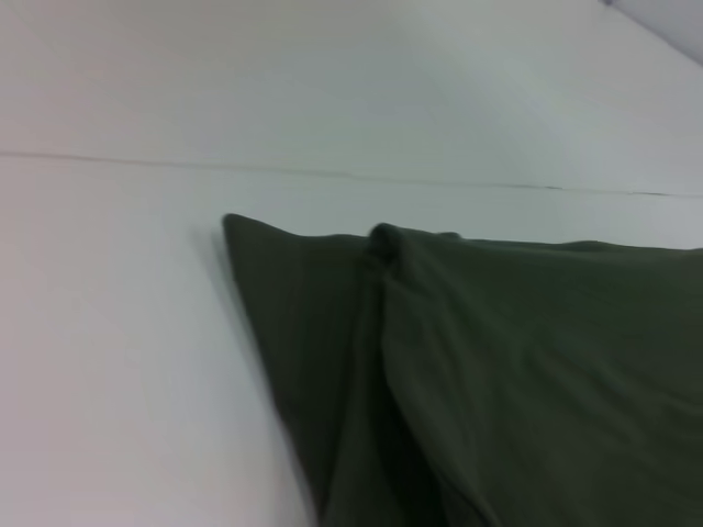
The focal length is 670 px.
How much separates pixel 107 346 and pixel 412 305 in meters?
0.140

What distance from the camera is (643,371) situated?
33.4cm

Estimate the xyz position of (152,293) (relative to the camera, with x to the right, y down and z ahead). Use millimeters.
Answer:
(-80, 11, 281)

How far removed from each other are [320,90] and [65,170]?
0.721ft

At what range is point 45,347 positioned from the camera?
24.4 cm

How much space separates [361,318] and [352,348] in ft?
0.068

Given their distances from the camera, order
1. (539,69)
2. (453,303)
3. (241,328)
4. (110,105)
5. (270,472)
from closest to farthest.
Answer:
(270,472) < (241,328) < (453,303) < (110,105) < (539,69)

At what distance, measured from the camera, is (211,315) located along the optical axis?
281 mm

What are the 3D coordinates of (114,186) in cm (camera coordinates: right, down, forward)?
(-11.2, -4.0, 32.9)

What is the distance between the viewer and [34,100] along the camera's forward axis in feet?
1.201

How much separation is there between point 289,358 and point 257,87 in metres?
0.254

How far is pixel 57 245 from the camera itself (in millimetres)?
286

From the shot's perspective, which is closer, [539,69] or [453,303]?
[453,303]

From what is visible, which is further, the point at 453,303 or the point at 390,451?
the point at 453,303

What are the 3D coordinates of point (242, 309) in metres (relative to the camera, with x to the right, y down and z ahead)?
(-0.044, 0.018, 0.289)

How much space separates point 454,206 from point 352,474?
0.222 m

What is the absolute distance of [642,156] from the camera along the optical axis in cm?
60.1

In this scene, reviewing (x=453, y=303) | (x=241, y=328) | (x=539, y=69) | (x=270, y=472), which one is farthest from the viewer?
(x=539, y=69)

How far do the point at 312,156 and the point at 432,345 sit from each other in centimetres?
16.2

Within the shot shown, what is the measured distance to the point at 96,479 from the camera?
212 millimetres

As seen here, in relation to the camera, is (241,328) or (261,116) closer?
(241,328)

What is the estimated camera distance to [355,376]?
27.4cm

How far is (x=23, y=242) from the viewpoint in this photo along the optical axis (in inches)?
11.09
